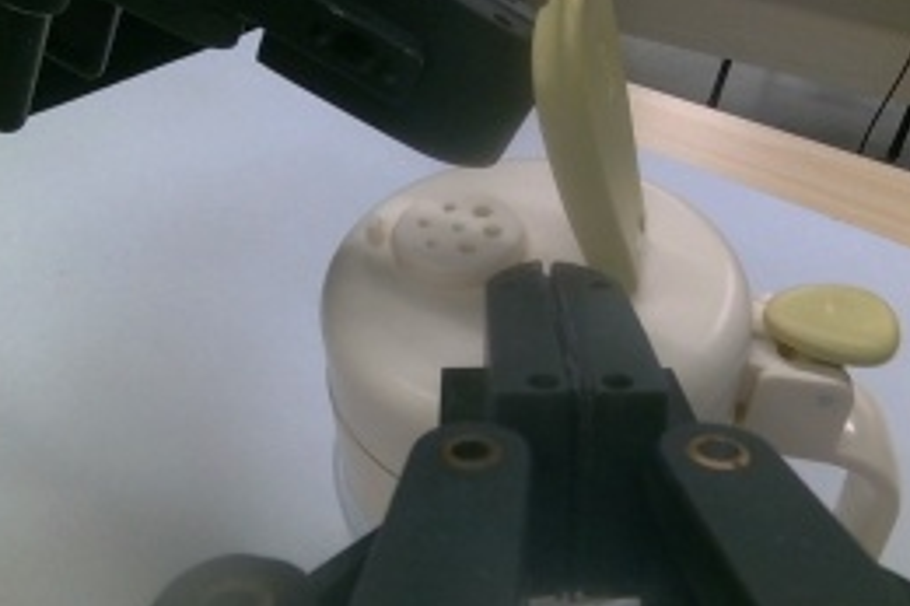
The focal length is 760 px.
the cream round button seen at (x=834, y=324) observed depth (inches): 5
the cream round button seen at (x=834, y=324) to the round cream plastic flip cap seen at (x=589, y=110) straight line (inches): 2
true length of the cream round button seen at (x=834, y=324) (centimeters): 2
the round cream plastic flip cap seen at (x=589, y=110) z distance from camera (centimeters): 11
